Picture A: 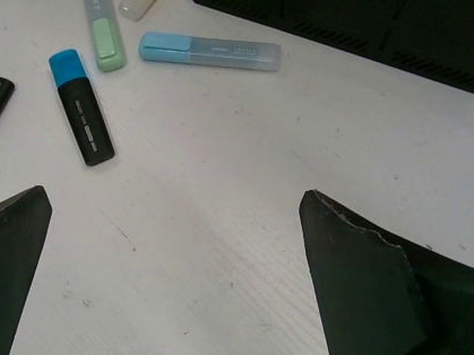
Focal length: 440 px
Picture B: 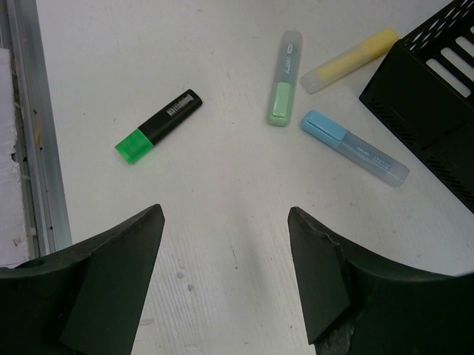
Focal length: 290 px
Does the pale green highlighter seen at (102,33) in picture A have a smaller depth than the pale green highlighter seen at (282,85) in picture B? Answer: No
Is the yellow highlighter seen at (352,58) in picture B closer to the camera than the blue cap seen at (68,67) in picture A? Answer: Yes
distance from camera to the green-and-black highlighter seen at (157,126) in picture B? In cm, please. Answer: Approx. 30.8 centimetres
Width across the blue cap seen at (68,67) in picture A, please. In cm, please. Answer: Approx. 2.4 centimetres
